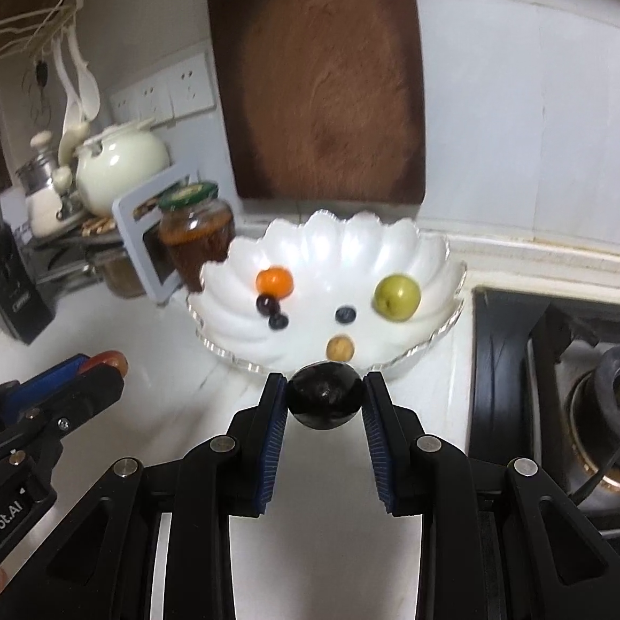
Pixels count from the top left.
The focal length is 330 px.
> Suppose a laser rangefinder on the camera measures both. Which reflection returns later, the orange fruit at (x=274, y=281) or the dark round fruit at (x=325, y=400)?
the orange fruit
> In a camera coordinate system whose z axis points into the scene, would the dark round fruit at (x=325, y=400) sit at a higher z than the green fruit at (x=397, y=297)?
no
> Which way, right or left, should the view swing so the shot moves off the orange fruit at (x=274, y=281) and onto the green fruit at (x=397, y=297)?
right
